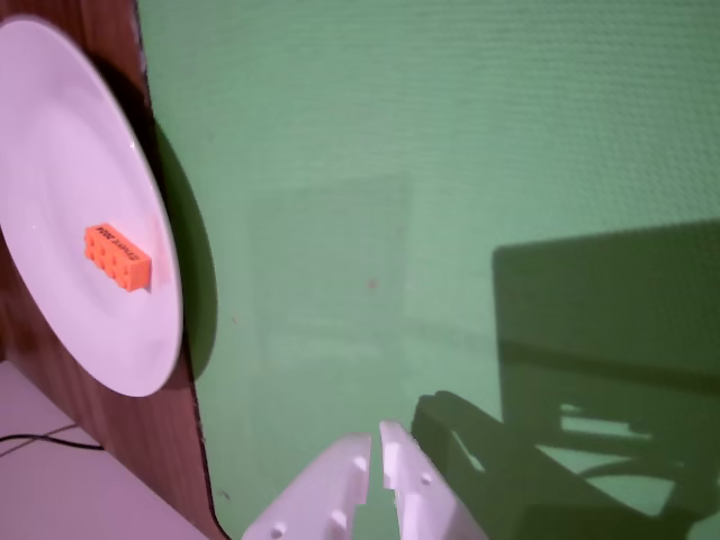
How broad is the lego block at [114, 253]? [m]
Probably around 0.018m.
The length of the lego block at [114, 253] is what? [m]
It measures roughly 0.040m.
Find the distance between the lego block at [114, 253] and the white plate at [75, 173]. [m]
Best guess: 0.061m.
